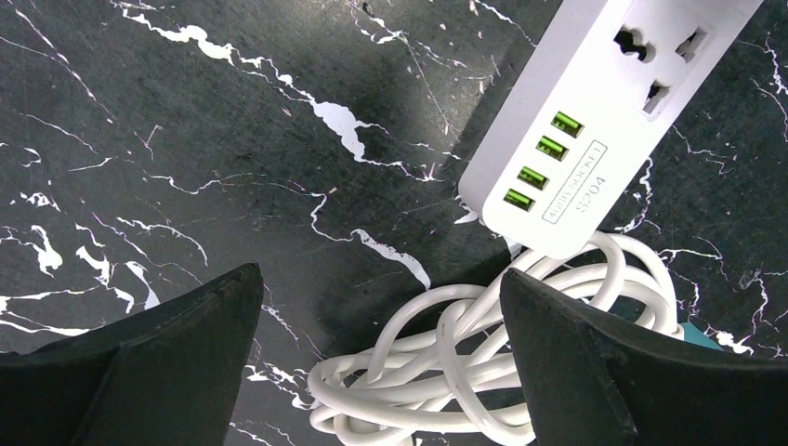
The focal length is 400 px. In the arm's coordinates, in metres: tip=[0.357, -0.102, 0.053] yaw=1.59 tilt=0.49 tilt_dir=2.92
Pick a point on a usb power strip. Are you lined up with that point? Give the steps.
Usb power strip: at (627, 55)
Spot straight below the gripper: (371, 235)
Gap right in the image ≈ 0.084 m
Gap up in the image ≈ 0.075 m
Image right, in the arm's axes = (cos(yaw), sin(yaw)) = (cos(1.59), sin(1.59)) = (-0.019, 1.000)
Image up, in the arm's axes = (-sin(yaw), cos(yaw)) = (-1.000, -0.019)
Move = gap right × image right + gap up × image up = 0.084 × (-0.019, 1.000) + 0.075 × (-1.000, -0.019) = (-0.077, 0.083) m
Goal = tip + move = (0.357, -0.102) + (-0.077, 0.083) = (0.280, -0.019) m
Distance to move = √((-0.077)² + 0.083²) = 0.113 m
Lined up (within 0.02 m)? 0.113 ≥ 0.02, so no
